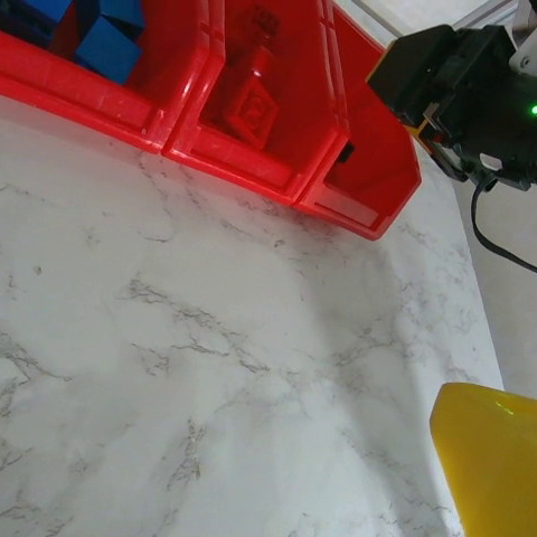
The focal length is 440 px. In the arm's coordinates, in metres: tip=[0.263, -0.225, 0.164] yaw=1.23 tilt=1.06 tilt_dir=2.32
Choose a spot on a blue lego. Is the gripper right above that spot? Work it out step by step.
Blue lego: at (105, 50)
Spot straight below the gripper: (6, 417)
Offset right in the picture ≈ 0.010 m
Offset up in the picture ≈ 0.206 m
Picture right, in the arm's axes = (cos(yaw), sin(yaw)) = (cos(1.23), sin(1.23)) = (0.334, 0.942)
Picture up, in the arm's axes = (-sin(yaw), cos(yaw)) = (-0.942, 0.334)
Move = offset right * picture right + offset up * picture up = 0.010 * (0.334, 0.942) + 0.206 * (-0.942, 0.334) = (-0.191, 0.078) m
Target = tip + move = (0.263, -0.225) + (-0.191, 0.078) = (0.072, -0.147) m
Length of the move = sqrt((-0.191)^2 + 0.078^2) = 0.206 m
Lined up (within 0.02 m)? 0.206 >= 0.02, so no
